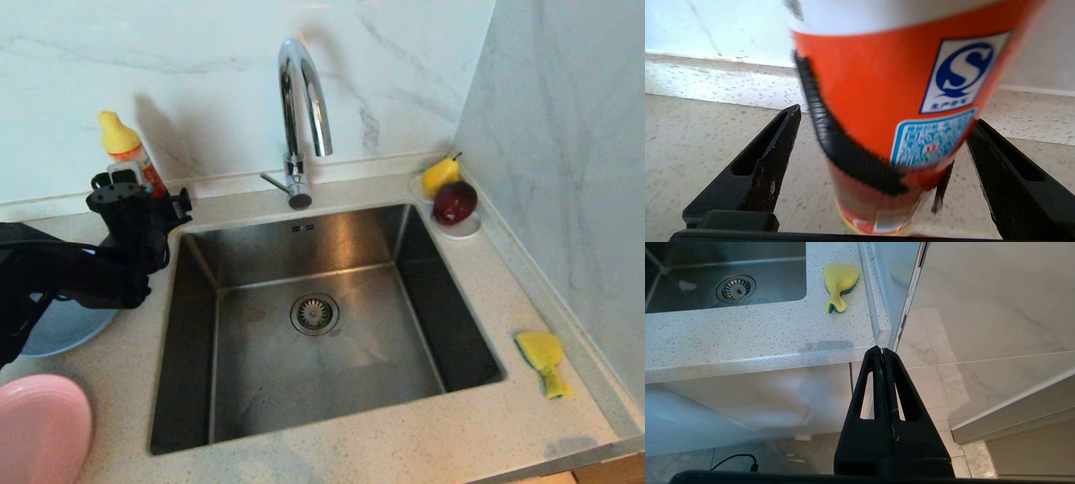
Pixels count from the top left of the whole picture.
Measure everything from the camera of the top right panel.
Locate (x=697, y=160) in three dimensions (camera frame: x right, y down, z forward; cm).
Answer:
(-13.7, 3.1, 18.3)

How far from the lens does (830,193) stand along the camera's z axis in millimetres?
156

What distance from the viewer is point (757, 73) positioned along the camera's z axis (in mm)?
191

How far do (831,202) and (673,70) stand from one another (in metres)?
0.193

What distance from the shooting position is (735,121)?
210mm

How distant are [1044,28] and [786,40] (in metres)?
0.180

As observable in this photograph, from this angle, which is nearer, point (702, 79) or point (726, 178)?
point (726, 178)

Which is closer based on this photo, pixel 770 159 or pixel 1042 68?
pixel 770 159

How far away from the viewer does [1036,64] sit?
15.1cm

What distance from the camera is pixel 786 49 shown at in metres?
0.182

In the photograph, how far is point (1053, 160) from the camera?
173 millimetres

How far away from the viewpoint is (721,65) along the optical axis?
196mm

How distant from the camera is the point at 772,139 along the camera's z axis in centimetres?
9.7

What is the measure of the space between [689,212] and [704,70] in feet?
0.576

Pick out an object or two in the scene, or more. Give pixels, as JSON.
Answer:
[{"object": "orange bottle", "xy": [900, 100]}]

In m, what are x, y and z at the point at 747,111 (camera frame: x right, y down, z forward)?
(-0.113, -0.013, 0.219)
